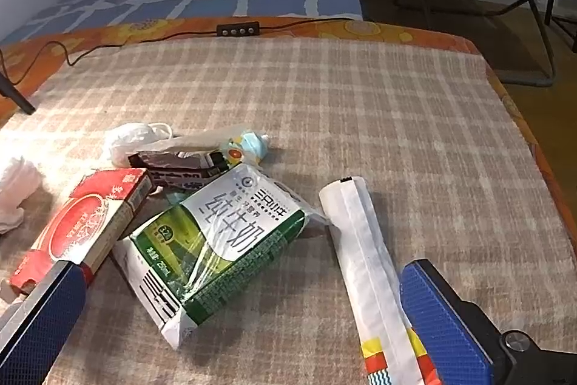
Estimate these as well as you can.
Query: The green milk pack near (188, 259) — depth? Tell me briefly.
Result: 0.241 metres.
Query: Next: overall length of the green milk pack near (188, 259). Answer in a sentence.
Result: It comes to about 0.128 metres.
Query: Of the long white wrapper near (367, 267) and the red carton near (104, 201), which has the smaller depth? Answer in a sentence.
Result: The long white wrapper is nearer the lens.
